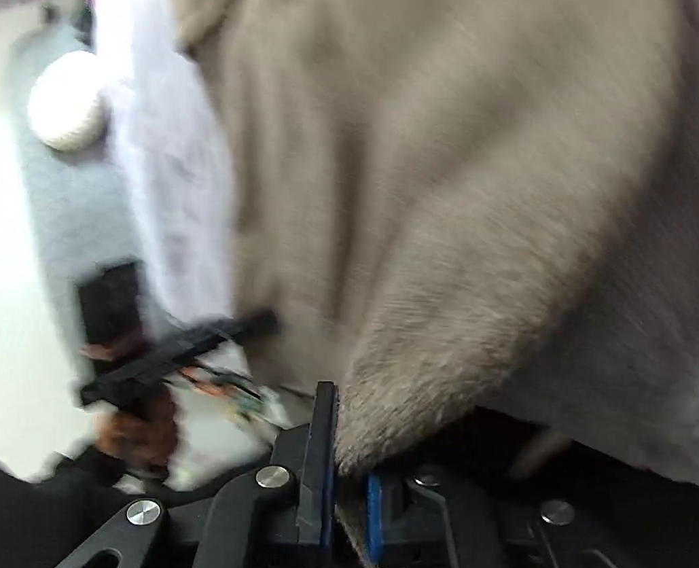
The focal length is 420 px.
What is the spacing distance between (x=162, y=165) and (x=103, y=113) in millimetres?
896

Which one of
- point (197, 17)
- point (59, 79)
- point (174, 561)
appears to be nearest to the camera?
point (174, 561)

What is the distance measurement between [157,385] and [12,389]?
1337 mm

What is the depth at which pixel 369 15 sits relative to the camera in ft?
0.47

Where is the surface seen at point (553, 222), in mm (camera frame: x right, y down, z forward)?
(45, -13, 84)

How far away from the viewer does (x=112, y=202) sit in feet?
4.42

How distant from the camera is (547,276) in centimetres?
8.6

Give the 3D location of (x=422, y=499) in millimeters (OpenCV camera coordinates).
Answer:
(14, 42, 74)

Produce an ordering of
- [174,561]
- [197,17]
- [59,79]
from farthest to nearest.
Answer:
1. [59,79]
2. [197,17]
3. [174,561]

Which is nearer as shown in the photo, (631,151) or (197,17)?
(631,151)

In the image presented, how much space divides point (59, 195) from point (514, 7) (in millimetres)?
1657

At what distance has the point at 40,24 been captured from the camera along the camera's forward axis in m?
1.26

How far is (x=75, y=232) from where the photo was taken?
129.8 cm

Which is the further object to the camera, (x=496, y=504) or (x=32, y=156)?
(x=32, y=156)

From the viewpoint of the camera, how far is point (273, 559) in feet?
0.22

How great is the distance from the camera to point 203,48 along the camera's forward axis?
330mm

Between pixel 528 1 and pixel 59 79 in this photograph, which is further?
pixel 59 79

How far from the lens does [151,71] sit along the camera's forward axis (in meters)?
0.56

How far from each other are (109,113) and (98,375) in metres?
1.27

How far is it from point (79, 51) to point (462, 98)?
1.73 m

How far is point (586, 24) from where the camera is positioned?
71 mm

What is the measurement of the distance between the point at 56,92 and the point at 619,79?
65.47 inches

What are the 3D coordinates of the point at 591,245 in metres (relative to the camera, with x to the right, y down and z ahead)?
(0.052, -0.008, 0.079)
